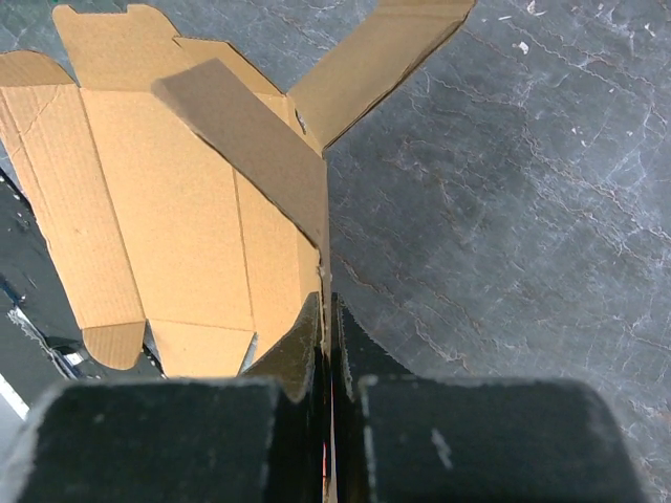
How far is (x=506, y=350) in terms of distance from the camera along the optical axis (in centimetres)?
28.9

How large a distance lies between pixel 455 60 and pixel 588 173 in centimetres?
11.7

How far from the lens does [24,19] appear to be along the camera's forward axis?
0.311 m

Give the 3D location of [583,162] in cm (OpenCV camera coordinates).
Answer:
(16.7, -6.0, 27.1)

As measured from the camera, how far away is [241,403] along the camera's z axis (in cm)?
3.3

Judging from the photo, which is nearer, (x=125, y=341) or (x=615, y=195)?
(x=615, y=195)

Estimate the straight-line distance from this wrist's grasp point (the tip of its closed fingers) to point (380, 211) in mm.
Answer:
153

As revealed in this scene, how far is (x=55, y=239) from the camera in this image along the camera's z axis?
273mm

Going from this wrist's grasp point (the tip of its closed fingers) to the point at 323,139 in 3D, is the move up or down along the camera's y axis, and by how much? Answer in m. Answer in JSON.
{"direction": "up", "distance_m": 0.052}

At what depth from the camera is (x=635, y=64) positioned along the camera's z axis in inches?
10.29

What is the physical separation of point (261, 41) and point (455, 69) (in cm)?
13.7

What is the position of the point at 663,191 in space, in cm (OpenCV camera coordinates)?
(21.7, -4.0, 26.6)

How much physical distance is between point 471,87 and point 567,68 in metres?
0.062

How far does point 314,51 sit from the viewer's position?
286mm

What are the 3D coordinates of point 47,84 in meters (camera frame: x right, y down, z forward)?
(-0.158, -0.093, 0.224)

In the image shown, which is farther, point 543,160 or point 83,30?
point 543,160

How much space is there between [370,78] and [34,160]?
0.226 metres

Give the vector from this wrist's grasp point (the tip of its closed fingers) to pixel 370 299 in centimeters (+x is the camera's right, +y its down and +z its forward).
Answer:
(2.9, 1.6, 14.9)

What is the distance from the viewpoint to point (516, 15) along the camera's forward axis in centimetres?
26.7

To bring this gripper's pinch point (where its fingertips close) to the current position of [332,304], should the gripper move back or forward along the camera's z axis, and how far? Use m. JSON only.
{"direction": "back", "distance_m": 0.019}

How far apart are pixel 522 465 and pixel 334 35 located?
30.3 cm

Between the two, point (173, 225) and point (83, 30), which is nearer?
point (83, 30)

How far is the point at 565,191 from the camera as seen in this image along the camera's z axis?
0.274 m

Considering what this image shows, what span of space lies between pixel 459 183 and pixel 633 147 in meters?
0.113

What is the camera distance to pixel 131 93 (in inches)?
8.89
